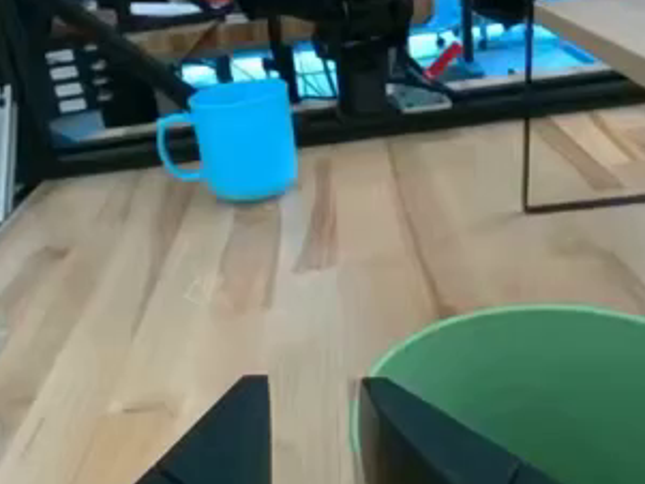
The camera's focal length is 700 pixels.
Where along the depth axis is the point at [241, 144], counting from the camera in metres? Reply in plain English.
The range from the camera to the point at [241, 144] is 0.581 m.

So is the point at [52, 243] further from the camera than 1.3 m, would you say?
no

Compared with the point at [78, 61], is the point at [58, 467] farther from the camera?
no

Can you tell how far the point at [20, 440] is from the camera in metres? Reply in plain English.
The point at [20, 440] has a depth from the camera of 0.350 m.

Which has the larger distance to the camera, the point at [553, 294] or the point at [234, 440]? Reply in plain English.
Out of the point at [553, 294] and the point at [234, 440], the one further from the camera is the point at [553, 294].

